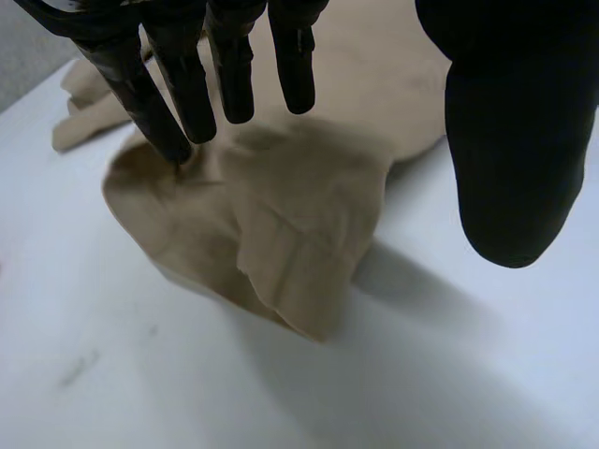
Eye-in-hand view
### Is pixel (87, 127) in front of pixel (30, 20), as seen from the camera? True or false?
True

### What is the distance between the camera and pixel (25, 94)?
59 cm.

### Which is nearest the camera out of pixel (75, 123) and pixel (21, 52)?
Pixel (75, 123) is in front.

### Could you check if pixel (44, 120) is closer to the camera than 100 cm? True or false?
True

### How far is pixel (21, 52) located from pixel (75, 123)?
Just about 26 cm.

